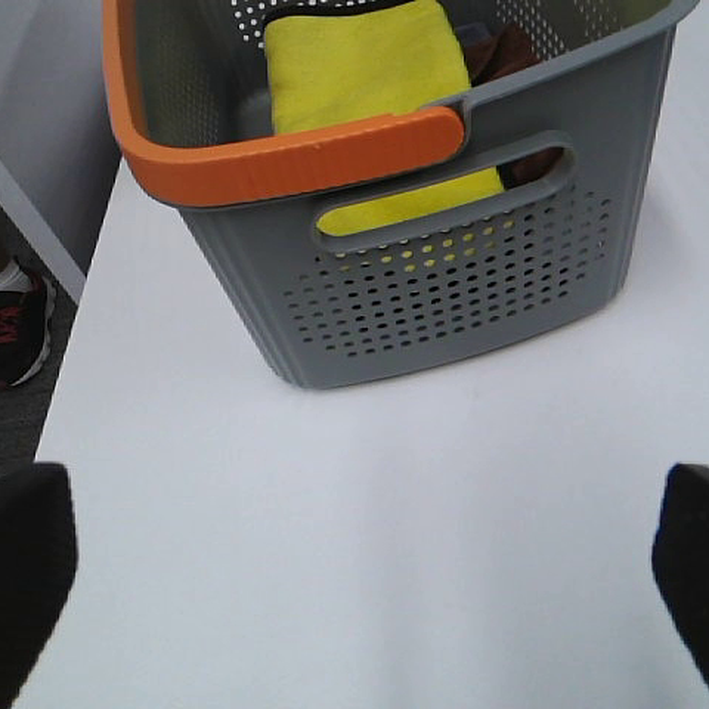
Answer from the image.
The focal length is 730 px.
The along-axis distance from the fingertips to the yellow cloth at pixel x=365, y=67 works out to 427mm.
